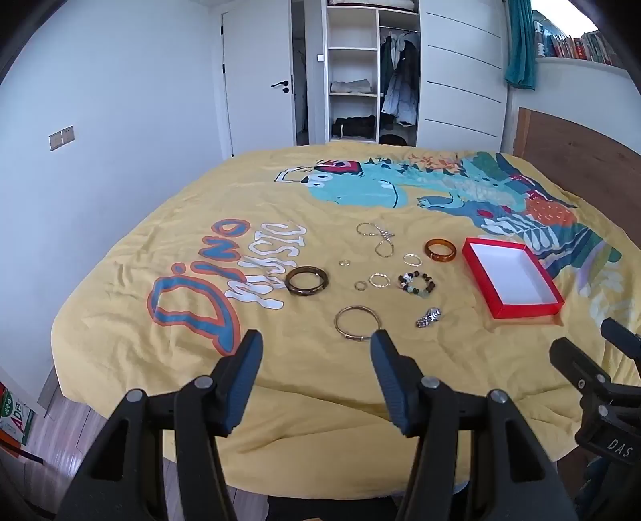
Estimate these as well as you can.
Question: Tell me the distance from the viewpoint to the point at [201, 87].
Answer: 64.3 in

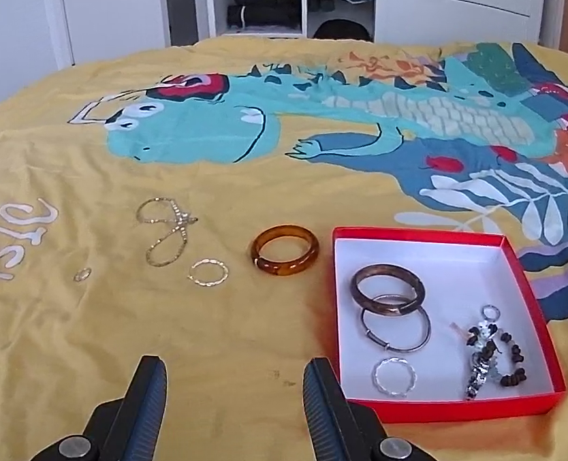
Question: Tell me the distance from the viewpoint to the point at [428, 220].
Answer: 20.0 in

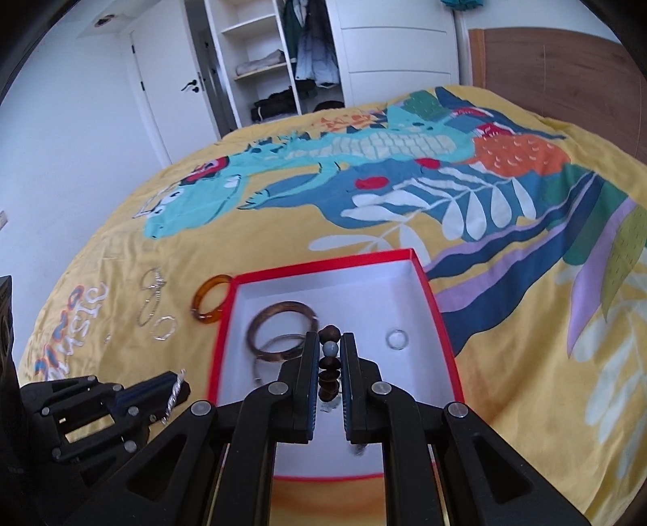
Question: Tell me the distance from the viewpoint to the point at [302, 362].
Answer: 3.8 in

